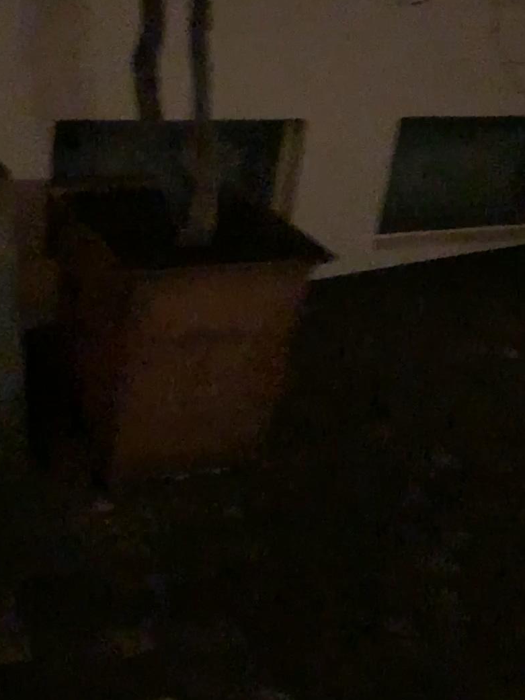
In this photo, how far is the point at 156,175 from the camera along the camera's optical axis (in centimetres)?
272

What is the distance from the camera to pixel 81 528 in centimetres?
235

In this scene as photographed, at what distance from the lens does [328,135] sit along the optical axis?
3.06 metres

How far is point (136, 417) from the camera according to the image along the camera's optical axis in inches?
90.9

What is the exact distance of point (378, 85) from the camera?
305cm

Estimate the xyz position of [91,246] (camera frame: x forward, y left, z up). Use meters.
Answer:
(2.33, 0.38, 0.23)

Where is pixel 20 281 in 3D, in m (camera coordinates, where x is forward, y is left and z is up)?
(2.21, 0.51, 0.14)

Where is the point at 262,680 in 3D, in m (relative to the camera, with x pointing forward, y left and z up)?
(1.99, 0.00, -0.59)

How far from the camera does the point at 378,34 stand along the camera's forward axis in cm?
297

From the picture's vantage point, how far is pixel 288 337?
2927 mm

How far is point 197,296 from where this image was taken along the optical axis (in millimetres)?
2233

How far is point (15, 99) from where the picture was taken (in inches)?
98.4
